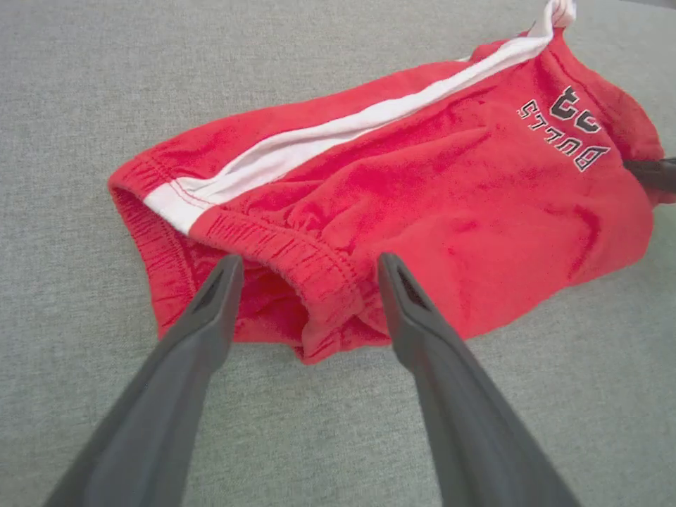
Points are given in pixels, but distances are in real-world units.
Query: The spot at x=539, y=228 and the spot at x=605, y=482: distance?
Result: 12.8 centimetres.
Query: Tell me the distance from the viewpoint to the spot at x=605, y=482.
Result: 17.9 centimetres.
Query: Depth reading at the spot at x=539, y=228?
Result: 19.4 centimetres.
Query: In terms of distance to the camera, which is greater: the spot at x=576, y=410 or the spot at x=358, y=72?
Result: The spot at x=358, y=72.
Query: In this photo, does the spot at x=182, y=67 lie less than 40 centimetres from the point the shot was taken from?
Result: Yes.
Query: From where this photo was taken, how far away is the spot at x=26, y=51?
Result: 16.7 centimetres.
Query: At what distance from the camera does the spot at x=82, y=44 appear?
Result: 17.7 centimetres.
